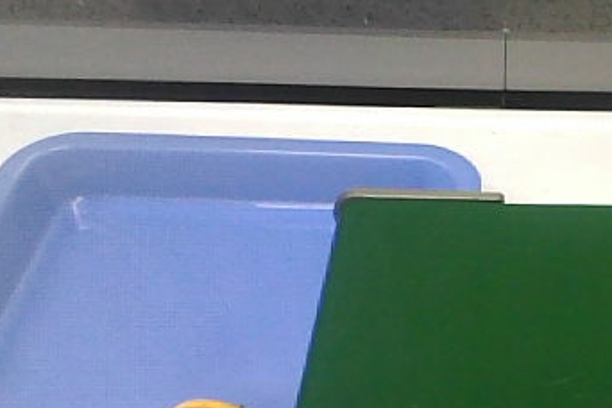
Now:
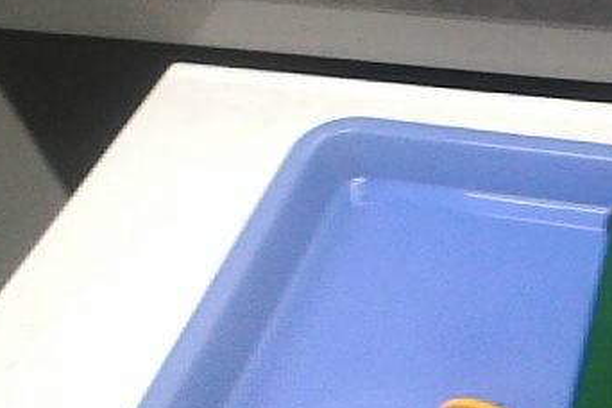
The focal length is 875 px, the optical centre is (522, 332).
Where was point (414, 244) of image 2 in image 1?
[144, 256]
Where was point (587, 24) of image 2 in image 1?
[312, 26]
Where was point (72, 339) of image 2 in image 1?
out of view
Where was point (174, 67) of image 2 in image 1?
out of view
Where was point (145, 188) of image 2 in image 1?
out of view
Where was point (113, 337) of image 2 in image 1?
out of view
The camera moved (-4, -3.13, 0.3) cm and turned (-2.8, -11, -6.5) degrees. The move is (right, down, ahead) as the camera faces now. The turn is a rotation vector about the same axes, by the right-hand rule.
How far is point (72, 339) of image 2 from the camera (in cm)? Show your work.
Match in image 1: out of view, so can't triangulate
Estimated depth: about 46.0 cm
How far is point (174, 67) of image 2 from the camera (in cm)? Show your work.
Match in image 1: out of view, so can't triangulate
Estimated depth: about 61.3 cm
